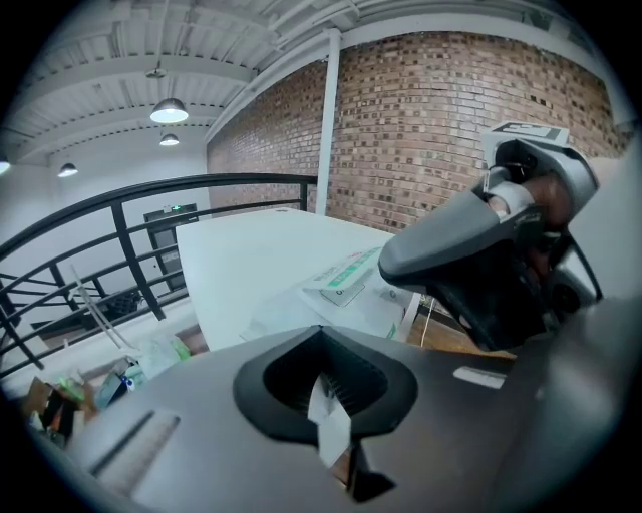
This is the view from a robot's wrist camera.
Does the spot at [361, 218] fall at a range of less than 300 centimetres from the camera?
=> yep
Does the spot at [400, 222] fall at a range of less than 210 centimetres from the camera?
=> yep
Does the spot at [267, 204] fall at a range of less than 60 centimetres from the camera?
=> nope
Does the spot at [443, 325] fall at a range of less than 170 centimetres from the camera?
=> yep
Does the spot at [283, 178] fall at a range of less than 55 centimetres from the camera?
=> nope
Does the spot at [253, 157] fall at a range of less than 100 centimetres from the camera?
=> nope
